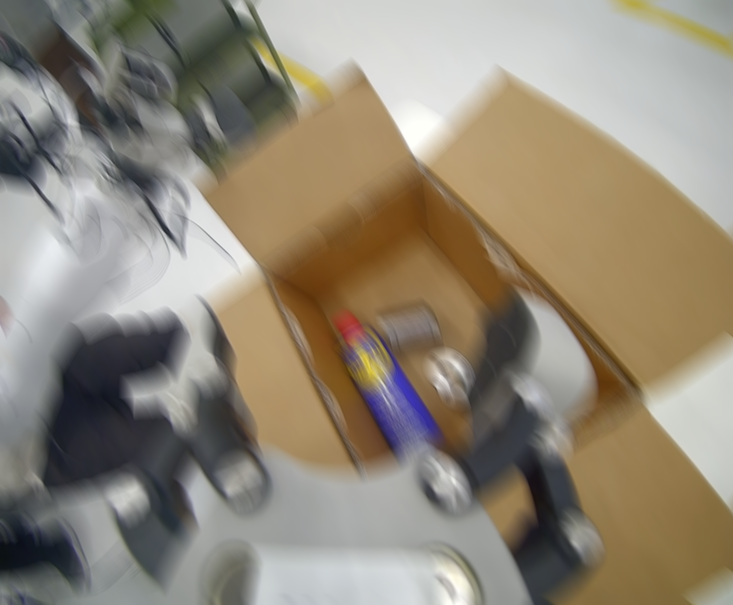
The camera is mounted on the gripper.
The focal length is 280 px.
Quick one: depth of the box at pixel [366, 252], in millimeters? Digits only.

407

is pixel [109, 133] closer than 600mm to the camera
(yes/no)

Yes

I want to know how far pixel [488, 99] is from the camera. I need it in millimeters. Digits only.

274

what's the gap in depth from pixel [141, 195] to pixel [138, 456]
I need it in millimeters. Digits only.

322

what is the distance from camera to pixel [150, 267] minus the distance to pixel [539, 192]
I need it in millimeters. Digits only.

1278

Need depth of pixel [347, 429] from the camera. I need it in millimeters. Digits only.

276

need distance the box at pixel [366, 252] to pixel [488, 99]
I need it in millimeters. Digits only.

231

